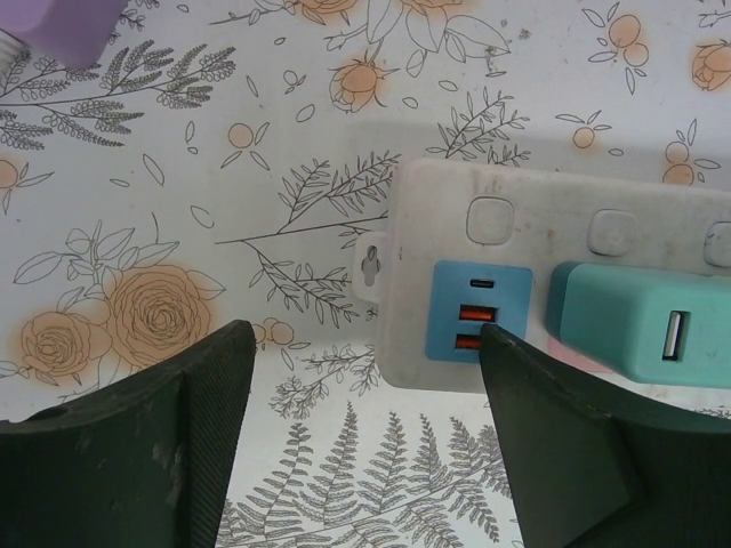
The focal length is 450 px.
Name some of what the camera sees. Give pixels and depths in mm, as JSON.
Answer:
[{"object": "white power strip", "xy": [548, 194], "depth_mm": 144}]

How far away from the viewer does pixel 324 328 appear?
0.587 feet

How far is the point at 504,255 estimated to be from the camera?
5.70 inches

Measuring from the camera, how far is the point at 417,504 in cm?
19.1

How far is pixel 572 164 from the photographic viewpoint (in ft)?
0.58

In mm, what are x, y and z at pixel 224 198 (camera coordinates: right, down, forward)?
(-52, -29, 170)

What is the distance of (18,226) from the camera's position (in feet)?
0.55

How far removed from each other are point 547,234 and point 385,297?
57mm

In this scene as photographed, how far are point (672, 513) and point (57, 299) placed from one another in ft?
0.65

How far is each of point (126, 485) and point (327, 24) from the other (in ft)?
0.52

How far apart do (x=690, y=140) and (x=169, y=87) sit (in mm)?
204

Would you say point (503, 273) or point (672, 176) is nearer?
point (503, 273)

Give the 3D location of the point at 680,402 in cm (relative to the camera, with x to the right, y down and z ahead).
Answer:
(11.6, 4.6, 16.1)

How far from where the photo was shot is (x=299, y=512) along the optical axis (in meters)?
0.19

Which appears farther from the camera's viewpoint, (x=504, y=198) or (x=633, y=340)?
(x=504, y=198)

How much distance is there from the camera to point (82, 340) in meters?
0.17

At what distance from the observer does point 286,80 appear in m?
0.17

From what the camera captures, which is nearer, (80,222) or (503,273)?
(503,273)
